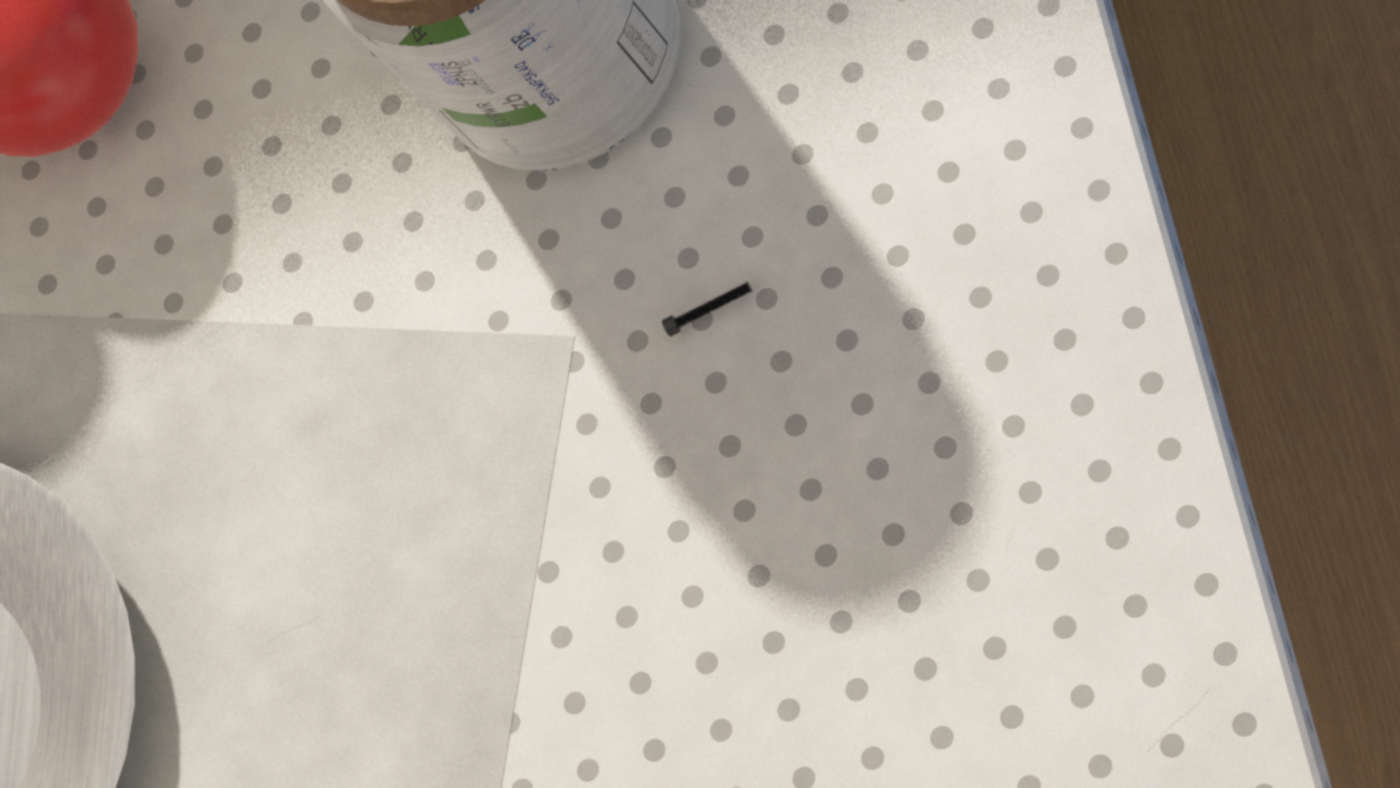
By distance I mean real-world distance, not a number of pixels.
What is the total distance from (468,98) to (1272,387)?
0.872 metres

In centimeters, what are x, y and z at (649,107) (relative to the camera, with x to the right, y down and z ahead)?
(-1.6, -9.3, 120.1)

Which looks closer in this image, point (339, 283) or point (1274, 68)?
point (339, 283)

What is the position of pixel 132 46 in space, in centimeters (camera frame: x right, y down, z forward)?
(-19.2, -11.7, 124.9)

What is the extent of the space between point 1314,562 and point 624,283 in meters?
0.794

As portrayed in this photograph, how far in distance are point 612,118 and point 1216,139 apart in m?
0.860

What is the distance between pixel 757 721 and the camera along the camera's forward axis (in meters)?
1.132

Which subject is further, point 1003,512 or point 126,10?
point 126,10

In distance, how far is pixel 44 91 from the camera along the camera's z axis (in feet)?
4.018

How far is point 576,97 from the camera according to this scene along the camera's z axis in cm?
116.9

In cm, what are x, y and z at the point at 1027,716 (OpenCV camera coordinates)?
(9.8, 9.6, 110.6)

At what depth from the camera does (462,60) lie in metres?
1.127

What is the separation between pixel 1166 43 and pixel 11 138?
3.039 ft

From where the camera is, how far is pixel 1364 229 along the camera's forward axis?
6.396 feet

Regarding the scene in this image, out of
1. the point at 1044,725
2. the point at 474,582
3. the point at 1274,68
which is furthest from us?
the point at 1274,68

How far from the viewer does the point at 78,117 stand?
1.238 m

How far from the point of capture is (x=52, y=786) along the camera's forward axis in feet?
3.907

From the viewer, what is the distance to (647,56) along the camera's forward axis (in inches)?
46.69

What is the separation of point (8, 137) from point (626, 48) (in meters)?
0.219

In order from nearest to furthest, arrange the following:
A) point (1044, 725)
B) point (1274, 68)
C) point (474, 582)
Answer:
1. point (1044, 725)
2. point (474, 582)
3. point (1274, 68)

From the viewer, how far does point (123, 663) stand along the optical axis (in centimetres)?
119.1

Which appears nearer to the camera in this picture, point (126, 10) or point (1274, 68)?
point (126, 10)

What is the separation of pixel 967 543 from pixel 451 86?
0.213 metres
